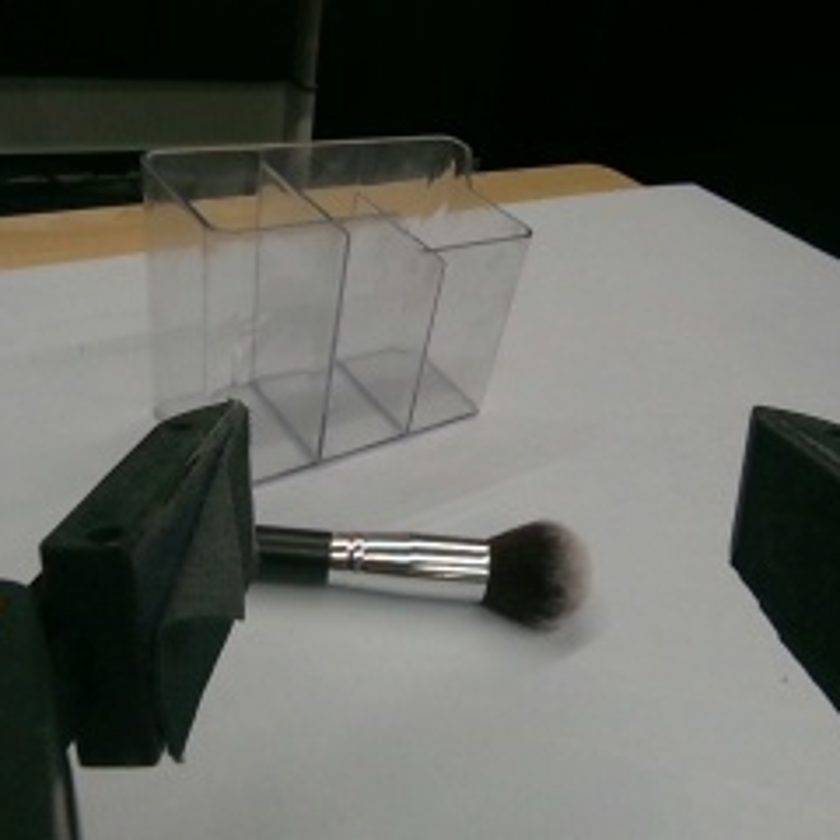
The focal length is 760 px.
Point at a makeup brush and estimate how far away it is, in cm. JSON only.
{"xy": [519, 568], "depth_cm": 24.1}
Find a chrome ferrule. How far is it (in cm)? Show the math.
Pixel: (407, 565)
Opposite edges: (329, 555), (489, 571)
Size in the image = √((489 − 329)² + (571 − 555)²) = 161 px
Physical size ≈ 5.1 cm
Depth = focal length × physical size ÷ size in the image = 760 × 5.1 ÷ 161 = 24.1 cm
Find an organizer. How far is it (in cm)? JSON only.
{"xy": [334, 260], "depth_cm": 23.2}
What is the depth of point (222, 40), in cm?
171.3
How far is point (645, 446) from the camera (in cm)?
34.0
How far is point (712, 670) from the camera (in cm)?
24.7
